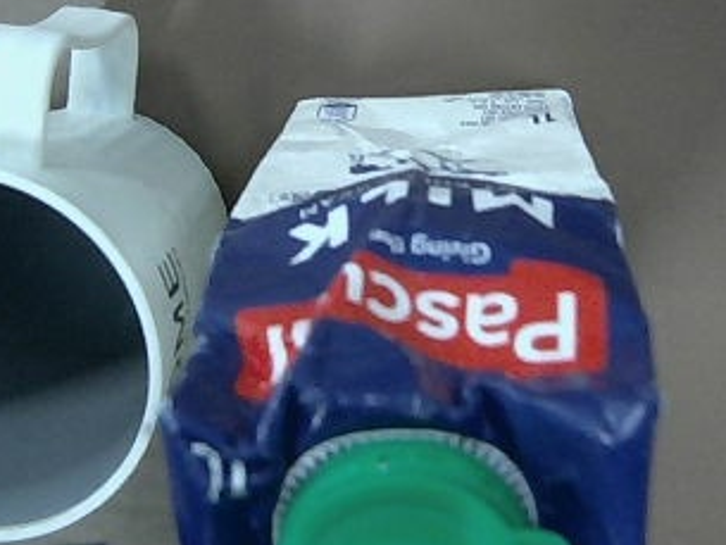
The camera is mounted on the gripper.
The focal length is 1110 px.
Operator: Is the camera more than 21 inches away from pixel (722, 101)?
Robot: nope
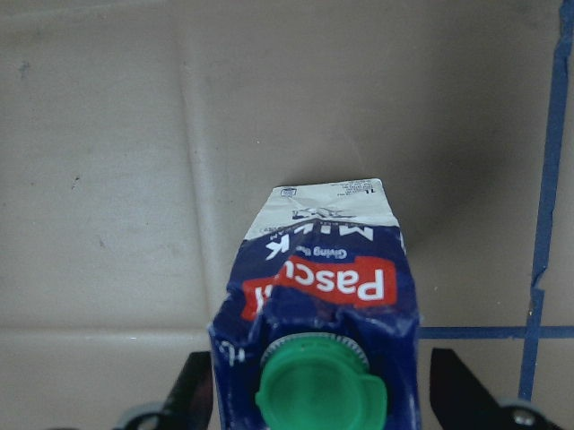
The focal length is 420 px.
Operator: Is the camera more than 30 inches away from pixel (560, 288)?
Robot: nope
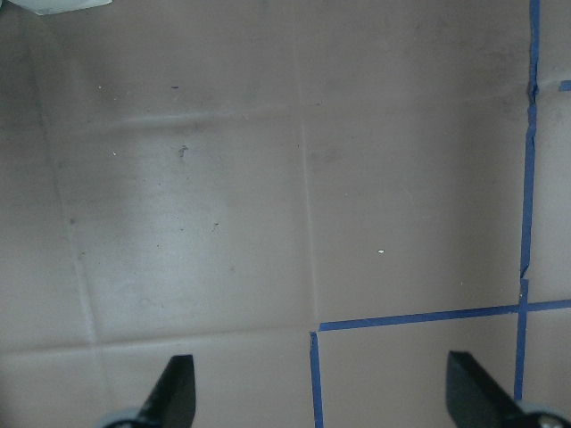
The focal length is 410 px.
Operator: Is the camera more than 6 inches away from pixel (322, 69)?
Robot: yep
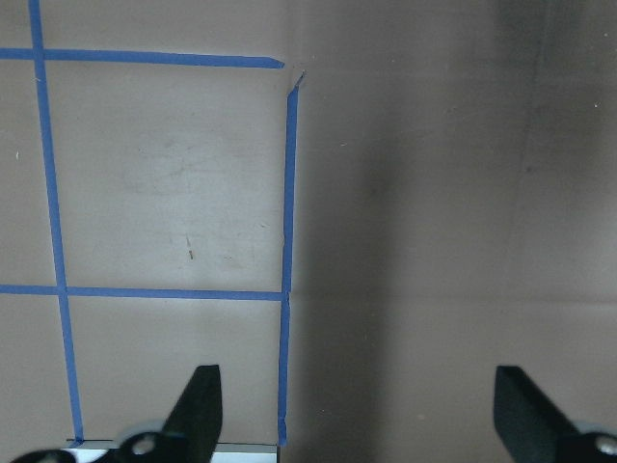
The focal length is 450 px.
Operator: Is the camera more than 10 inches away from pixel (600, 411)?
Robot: yep
